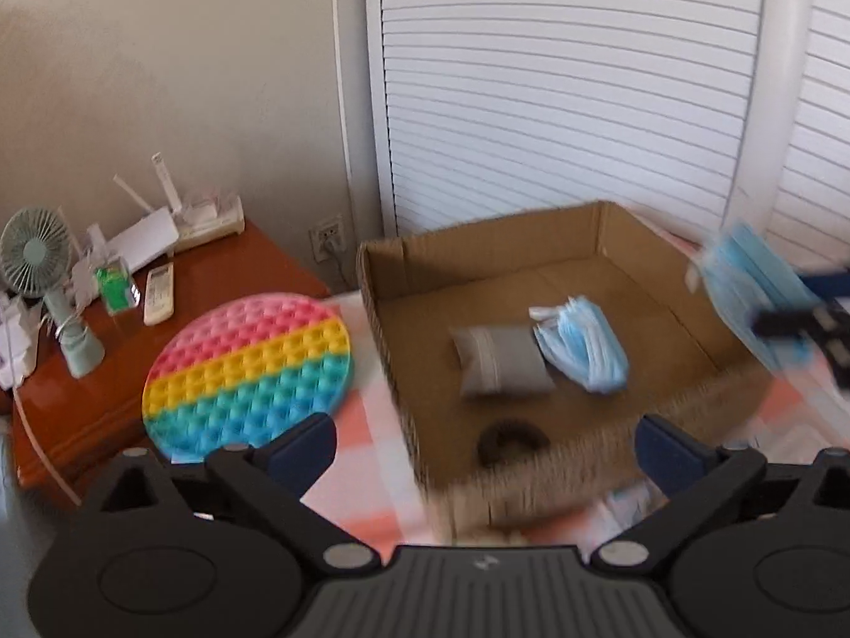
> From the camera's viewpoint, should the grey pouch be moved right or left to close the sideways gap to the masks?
Right.
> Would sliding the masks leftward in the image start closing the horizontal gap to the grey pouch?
Yes.
